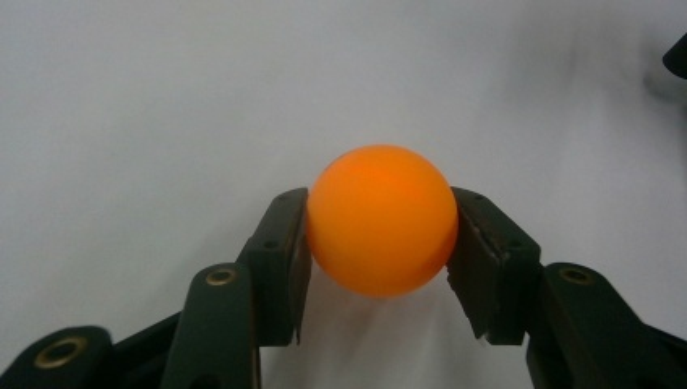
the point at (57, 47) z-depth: 16 centimeters
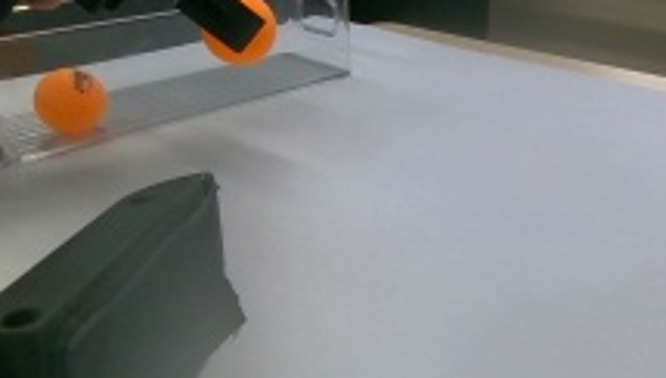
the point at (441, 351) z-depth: 23 centimeters
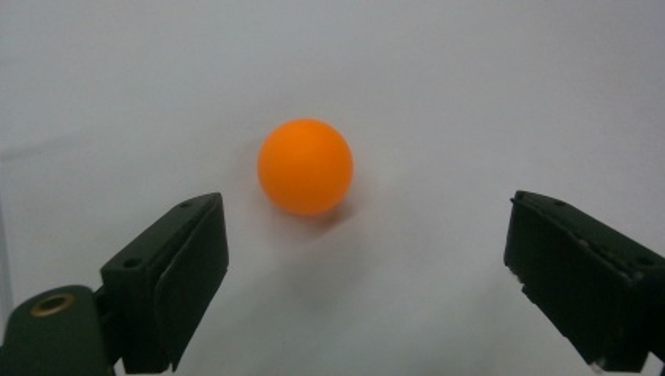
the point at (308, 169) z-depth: 13 centimeters
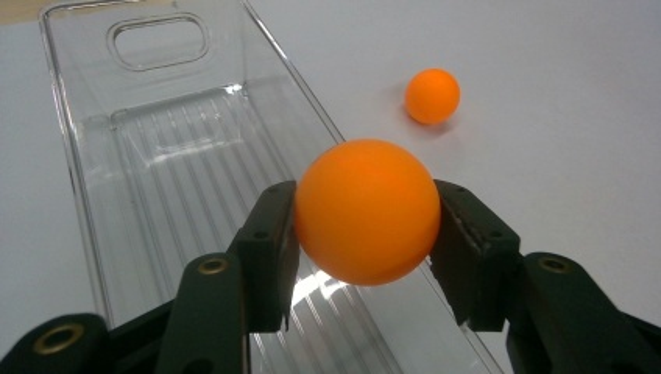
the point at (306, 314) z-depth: 18 centimeters
